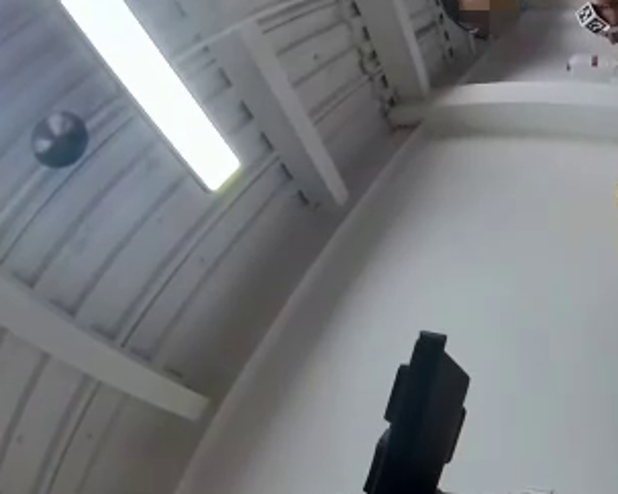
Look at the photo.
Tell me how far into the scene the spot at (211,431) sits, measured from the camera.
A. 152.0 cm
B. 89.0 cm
A. 152.0 cm

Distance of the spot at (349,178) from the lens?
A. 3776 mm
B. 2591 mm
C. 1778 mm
B. 2591 mm

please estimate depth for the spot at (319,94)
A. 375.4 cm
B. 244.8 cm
B. 244.8 cm

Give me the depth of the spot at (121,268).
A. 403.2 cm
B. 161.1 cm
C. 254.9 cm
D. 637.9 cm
B. 161.1 cm

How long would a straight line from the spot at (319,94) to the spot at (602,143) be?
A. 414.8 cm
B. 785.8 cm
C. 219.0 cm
C. 219.0 cm

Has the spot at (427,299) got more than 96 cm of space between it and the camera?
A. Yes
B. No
A. Yes

